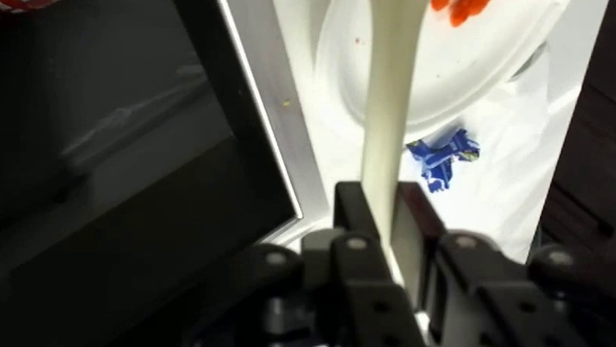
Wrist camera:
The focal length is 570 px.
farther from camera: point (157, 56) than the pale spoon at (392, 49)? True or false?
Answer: True.
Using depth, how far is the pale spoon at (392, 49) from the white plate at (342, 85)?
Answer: 0.084 m.
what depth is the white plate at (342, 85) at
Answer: 0.233 m.
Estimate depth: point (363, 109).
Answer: 0.255 m.
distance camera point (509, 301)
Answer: 0.101 m.
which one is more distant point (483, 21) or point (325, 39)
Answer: Point (483, 21).
